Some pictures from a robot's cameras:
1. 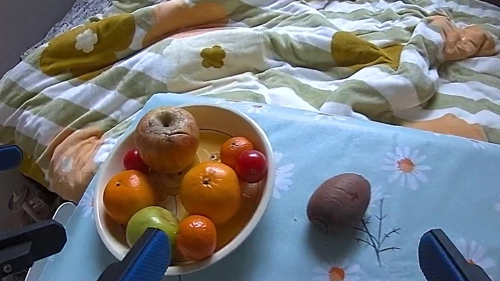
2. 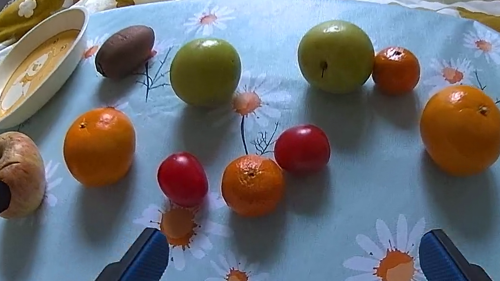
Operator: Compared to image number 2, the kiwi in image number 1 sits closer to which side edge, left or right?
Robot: Right
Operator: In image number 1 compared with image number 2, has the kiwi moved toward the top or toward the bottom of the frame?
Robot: Toward the bottom
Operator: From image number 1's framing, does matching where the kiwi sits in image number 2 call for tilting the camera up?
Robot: No
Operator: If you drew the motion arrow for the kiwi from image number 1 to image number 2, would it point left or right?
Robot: Left
